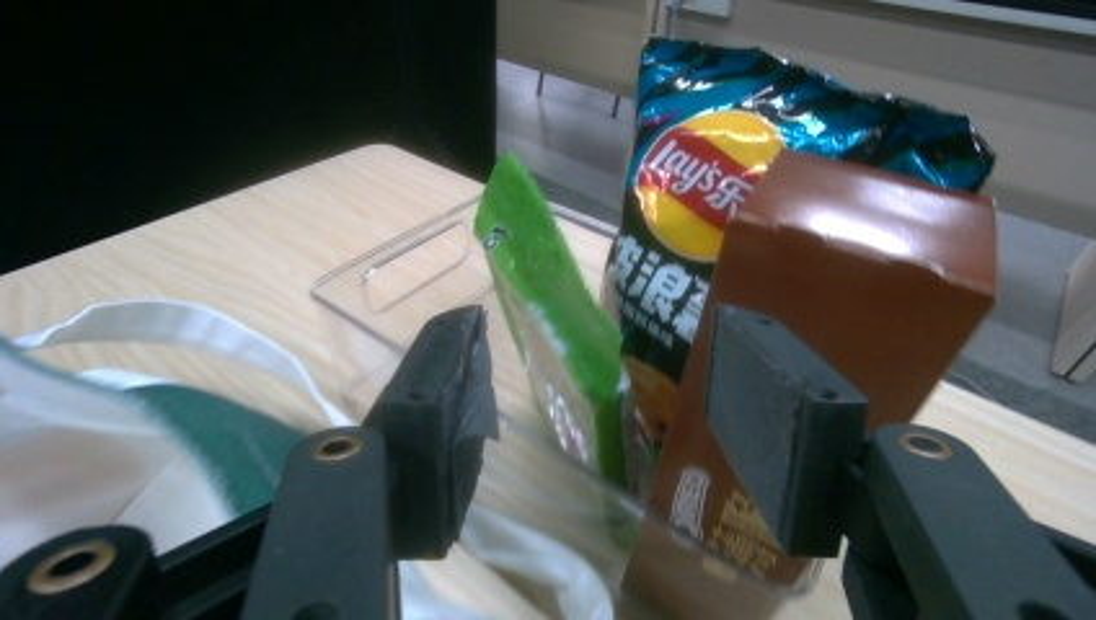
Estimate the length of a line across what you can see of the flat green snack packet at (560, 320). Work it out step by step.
True span ≈ 13.5 cm
Edge pixels: (502, 159), (619, 484)
Span in pixels = √((619 - 502)² + (484 - 159)²) = 345 px
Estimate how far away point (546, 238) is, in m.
0.190
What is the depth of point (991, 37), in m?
1.070
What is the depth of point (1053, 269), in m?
1.600
